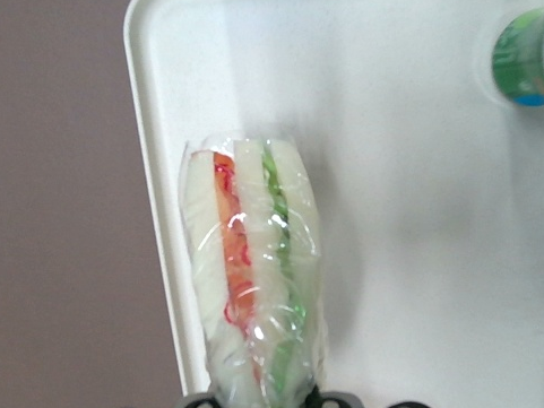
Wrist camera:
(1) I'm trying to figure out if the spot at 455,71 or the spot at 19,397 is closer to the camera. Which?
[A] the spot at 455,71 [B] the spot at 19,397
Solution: [A] the spot at 455,71
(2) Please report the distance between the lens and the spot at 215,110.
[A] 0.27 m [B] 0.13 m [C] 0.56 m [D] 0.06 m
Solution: [A] 0.27 m
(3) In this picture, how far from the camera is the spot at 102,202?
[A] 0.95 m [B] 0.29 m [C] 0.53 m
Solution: [B] 0.29 m
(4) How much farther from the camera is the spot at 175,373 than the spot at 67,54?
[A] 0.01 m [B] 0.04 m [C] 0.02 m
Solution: [B] 0.04 m
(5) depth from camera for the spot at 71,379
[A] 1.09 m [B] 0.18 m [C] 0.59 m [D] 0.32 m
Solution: [D] 0.32 m
